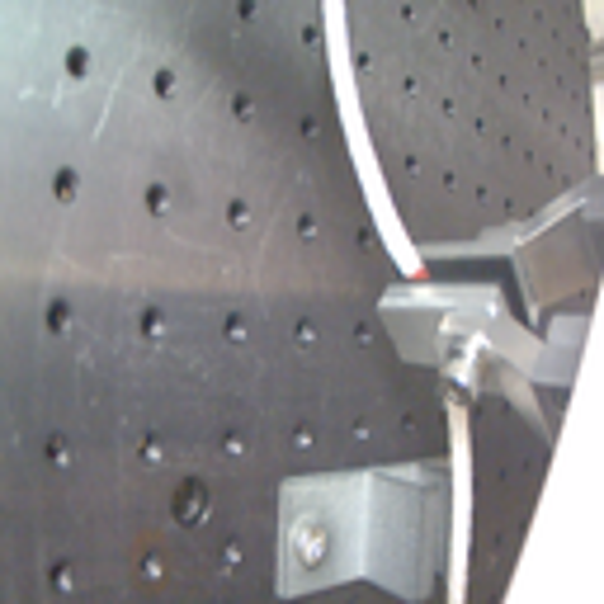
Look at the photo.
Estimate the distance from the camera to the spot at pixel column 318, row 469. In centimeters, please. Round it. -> roughly 16 centimeters
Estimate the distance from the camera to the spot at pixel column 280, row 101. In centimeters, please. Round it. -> roughly 15 centimeters
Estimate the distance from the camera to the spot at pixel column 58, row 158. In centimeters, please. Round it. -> roughly 11 centimeters
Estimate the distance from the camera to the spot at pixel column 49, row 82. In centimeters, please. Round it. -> roughly 11 centimeters
